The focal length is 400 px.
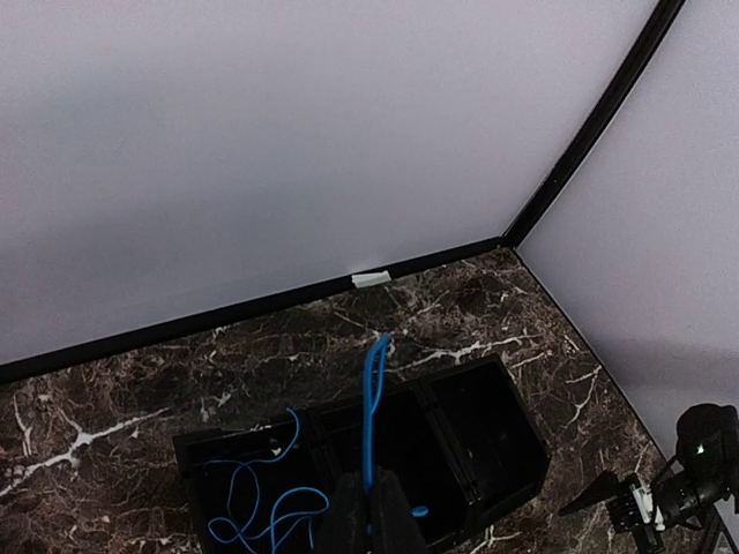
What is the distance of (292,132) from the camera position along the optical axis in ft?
1.105

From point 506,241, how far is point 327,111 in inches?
22.82

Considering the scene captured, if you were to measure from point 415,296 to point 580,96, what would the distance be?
42.0 centimetres

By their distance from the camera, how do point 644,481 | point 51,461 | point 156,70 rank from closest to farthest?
1. point 156,70
2. point 51,461
3. point 644,481

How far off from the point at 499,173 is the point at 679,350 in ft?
1.512

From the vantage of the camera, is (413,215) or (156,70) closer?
(156,70)

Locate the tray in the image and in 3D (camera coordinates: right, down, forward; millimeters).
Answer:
(525, 434), at (190, 178, 402)

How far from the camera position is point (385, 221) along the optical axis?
0.528 metres

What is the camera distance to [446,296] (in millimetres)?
601

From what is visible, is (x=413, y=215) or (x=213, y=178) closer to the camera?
(x=213, y=178)

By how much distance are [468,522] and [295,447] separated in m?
0.190

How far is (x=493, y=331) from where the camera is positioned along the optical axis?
0.584 meters

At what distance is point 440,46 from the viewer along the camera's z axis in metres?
0.333

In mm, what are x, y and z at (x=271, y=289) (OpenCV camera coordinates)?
(-116, 14, 516)

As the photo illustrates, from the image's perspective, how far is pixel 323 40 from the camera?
27.5cm

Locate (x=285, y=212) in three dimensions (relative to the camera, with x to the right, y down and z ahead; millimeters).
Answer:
(-79, -70, 416)

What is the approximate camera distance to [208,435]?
0.294 meters

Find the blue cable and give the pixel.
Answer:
(373,398)

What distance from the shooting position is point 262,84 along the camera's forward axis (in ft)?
0.925
